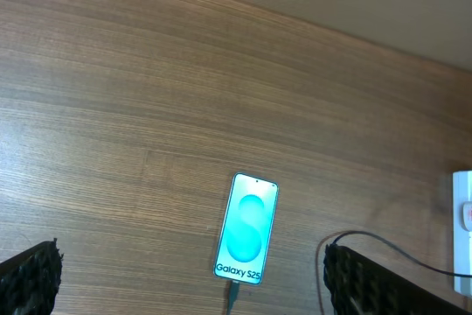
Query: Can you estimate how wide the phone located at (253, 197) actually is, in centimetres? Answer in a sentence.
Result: For the phone located at (253, 197), the width is 7.0 cm.
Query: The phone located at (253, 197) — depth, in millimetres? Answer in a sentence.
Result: The camera is separated from the phone located at (253, 197) by 412 mm.
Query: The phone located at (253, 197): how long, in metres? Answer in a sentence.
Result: Measured along its longest side, the phone located at (253, 197) is about 0.146 m.
